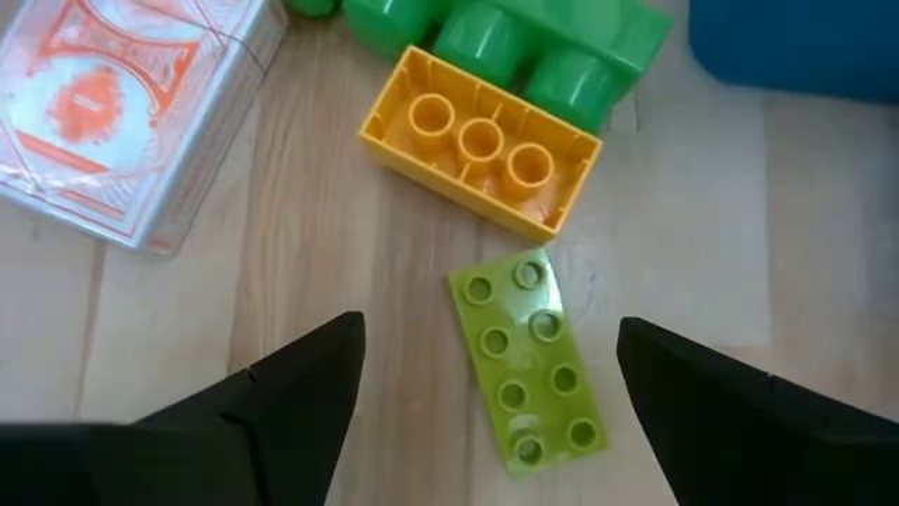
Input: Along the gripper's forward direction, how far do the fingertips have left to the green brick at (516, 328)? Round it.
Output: 0.03 meters.
